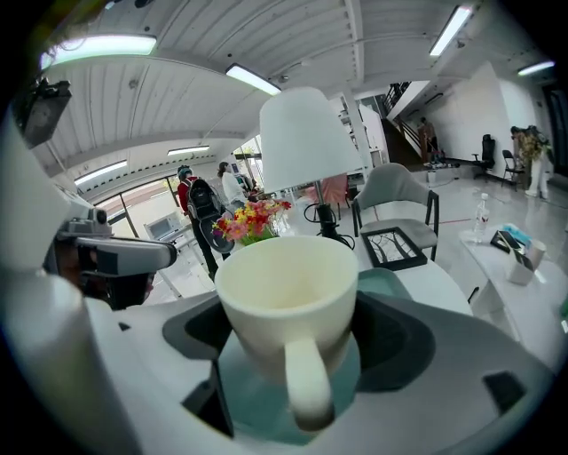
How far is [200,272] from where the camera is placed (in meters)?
2.345

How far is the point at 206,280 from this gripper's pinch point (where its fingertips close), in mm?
2631

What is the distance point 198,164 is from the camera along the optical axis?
13.293 feet

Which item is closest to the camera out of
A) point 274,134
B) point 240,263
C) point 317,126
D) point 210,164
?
point 240,263

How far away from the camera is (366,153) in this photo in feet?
8.414

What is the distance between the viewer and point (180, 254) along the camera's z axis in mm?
2742

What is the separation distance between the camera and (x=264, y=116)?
21.0 cm

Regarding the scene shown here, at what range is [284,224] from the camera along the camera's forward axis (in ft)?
9.301

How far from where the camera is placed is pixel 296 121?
0.179m

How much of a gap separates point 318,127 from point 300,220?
8.428 feet

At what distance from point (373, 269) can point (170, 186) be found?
220.57 inches

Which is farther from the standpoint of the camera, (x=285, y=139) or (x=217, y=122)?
(x=217, y=122)

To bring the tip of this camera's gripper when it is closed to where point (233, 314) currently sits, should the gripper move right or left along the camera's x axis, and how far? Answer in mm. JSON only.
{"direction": "left", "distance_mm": 18}

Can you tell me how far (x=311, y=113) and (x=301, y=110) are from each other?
0.058 ft

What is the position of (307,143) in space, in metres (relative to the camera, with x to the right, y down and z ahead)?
(0.030, -0.125, 0.182)

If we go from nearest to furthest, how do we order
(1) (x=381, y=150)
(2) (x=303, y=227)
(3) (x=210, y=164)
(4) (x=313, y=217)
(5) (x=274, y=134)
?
(5) (x=274, y=134) < (2) (x=303, y=227) < (4) (x=313, y=217) < (1) (x=381, y=150) < (3) (x=210, y=164)

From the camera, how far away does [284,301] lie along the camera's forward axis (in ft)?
0.334

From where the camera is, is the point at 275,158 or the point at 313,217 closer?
the point at 275,158

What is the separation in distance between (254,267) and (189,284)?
113.72 inches

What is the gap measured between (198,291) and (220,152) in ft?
14.943

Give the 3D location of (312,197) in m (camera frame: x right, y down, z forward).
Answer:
(0.449, -0.508, 2.312)

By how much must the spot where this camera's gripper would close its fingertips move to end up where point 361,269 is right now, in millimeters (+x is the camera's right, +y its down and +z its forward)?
(161, 37, 145)

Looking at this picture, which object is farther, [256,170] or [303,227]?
[256,170]

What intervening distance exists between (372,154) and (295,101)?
5.037 m

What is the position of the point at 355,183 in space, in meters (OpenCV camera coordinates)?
(1.613, -1.020, 2.904)

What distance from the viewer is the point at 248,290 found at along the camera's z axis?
0.087 metres

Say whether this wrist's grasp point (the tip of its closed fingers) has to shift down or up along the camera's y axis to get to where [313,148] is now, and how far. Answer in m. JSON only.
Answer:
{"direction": "up", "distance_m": 0.169}
